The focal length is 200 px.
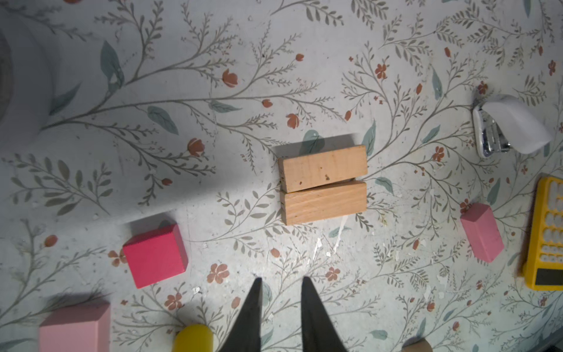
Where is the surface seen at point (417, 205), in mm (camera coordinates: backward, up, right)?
(-210, -29, 144)

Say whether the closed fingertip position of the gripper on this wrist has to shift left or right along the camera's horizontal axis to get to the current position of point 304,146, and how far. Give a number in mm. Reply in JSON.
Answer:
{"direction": "right", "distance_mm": 20}

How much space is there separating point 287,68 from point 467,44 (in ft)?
0.667

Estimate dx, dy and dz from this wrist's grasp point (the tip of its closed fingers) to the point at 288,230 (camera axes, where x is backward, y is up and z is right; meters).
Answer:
(-0.077, 0.007, 0.006)

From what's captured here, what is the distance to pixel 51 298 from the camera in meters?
0.129

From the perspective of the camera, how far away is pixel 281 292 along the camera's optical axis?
17.5 centimetres

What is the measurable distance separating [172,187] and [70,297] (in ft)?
0.305

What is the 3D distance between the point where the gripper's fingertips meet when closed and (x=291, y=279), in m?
0.090

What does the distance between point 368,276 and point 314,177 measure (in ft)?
0.399

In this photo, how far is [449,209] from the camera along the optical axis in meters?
0.225

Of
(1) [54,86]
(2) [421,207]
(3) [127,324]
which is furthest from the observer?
(2) [421,207]

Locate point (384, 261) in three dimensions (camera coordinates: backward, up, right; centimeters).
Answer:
(-20.5, -8.3, 10.6)

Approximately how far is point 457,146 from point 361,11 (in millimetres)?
169

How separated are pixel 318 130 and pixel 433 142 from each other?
13.3 centimetres

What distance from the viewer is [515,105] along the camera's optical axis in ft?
0.626

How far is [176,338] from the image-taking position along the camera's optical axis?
0.490 ft

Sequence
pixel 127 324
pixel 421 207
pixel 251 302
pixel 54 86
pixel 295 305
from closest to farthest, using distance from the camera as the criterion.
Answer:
pixel 251 302 < pixel 54 86 < pixel 127 324 < pixel 295 305 < pixel 421 207

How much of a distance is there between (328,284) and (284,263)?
52 millimetres

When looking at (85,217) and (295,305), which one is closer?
(85,217)

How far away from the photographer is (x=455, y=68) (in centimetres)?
20.7

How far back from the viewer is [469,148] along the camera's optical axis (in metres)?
0.224

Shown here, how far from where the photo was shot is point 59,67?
0.119 m

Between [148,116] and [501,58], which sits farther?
[501,58]

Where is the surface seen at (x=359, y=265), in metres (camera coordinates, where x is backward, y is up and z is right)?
(-0.197, -0.083, 0.077)

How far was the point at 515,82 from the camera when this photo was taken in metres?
0.235

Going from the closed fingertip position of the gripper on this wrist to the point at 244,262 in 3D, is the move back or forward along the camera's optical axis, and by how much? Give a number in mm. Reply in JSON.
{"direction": "forward", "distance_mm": 69}
